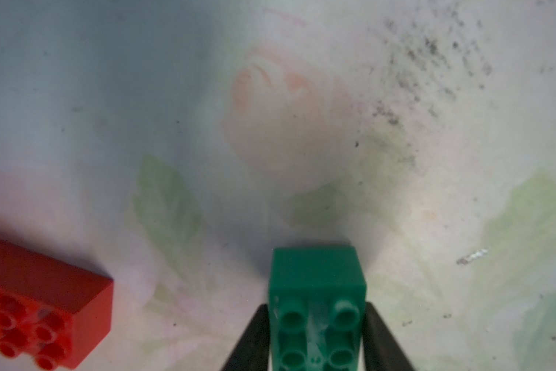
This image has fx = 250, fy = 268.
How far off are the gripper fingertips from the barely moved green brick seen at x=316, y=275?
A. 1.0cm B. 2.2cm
B
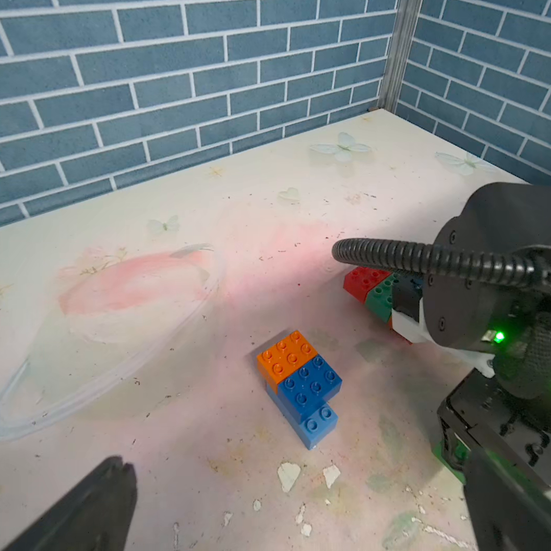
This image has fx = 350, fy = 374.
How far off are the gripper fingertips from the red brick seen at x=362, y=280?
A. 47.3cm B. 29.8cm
B
